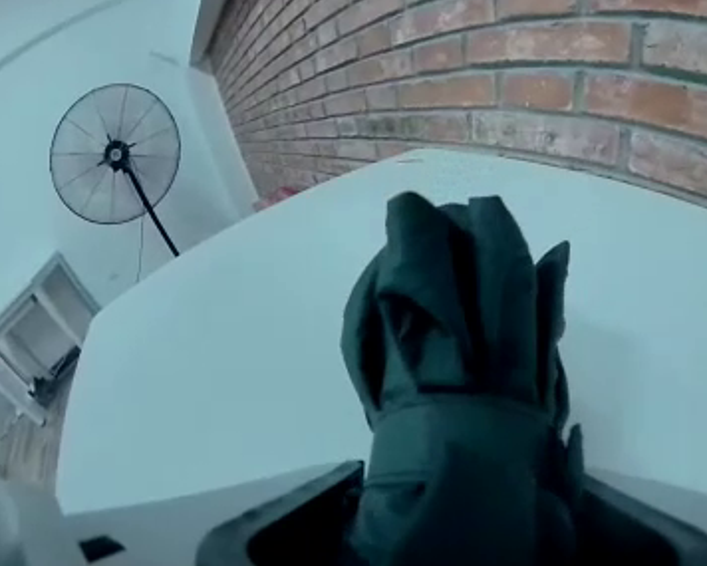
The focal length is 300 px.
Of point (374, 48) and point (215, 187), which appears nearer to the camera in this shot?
point (374, 48)

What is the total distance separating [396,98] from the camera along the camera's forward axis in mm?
546

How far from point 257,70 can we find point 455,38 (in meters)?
1.097

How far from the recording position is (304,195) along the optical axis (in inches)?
18.74

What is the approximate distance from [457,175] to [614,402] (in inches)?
13.40

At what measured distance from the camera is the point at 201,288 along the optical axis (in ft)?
1.105

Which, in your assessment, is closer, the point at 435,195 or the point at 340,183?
the point at 435,195

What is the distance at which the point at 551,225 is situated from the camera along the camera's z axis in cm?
22.8

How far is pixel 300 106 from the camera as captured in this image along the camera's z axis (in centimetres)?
95.4

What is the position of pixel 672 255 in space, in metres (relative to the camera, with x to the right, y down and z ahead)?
(0.243, -0.030, 0.149)

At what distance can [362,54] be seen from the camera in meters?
0.571

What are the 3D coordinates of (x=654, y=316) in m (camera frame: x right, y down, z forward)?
(0.181, 0.017, 0.123)

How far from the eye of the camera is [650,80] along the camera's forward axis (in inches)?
6.83

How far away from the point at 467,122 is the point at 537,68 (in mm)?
146

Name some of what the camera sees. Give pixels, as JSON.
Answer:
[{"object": "umbrella", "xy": [457, 332]}]

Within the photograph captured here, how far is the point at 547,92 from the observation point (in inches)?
11.25

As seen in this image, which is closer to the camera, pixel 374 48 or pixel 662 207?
pixel 662 207

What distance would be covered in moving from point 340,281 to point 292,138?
107.0cm
